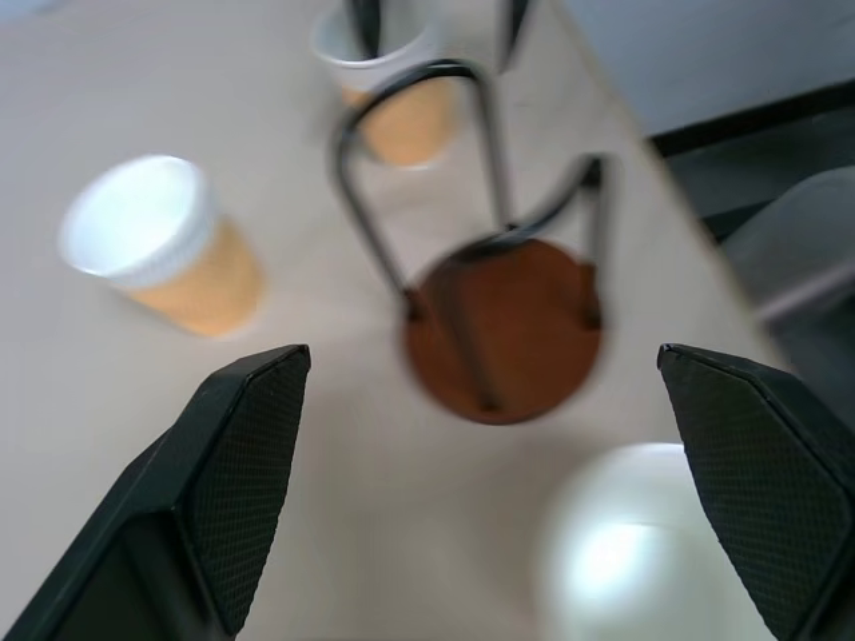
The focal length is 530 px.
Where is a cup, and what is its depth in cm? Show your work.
Location: (147, 227)
Endpoints: (139, 300), (206, 180)
Size in the image = sqrt((206 - 139)^2 + (300 - 180)^2) = 137 px
Actual size: about 6.8 cm
Depth = focal length * actual size / size in the image = 530 * 6.8 / 137 = 26.3 cm
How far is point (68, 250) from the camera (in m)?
0.256
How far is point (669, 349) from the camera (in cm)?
10.1
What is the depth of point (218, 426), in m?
0.067
